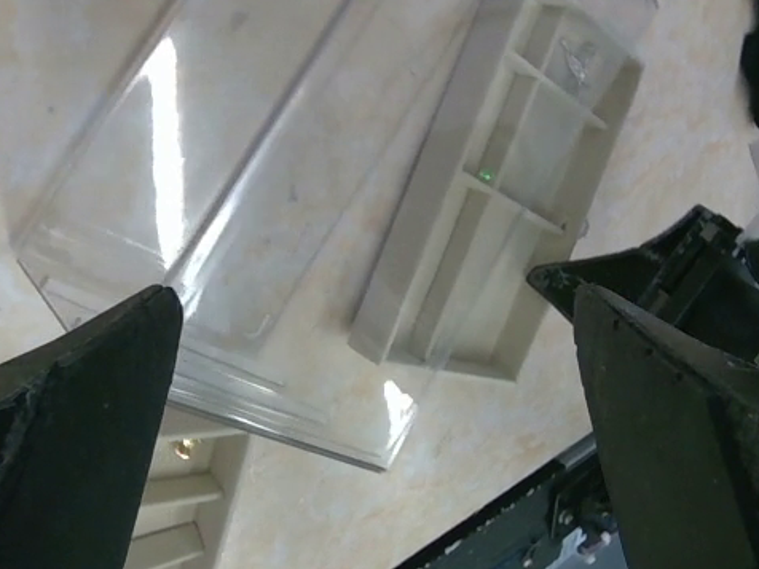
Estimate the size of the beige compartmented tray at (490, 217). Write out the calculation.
True size ≈ 23.9 cm
Edge pixels: (435, 362), (574, 7)
Apparent size = sqrt((574 - 435)^2 + (362 - 7)^2) = 381 px
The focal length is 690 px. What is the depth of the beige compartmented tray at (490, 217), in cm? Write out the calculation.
Distance from the camera = focal length * true size / apparent size = 690 * 23.9 / 381 = 43.3 cm
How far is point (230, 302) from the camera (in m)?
0.334
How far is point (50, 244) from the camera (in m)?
0.270
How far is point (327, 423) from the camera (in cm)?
40.6
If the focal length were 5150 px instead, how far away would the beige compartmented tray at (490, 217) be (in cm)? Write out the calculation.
Distance from the camera = focal length * true size / apparent size = 5150 * 23.9 / 381 = 323.1 cm
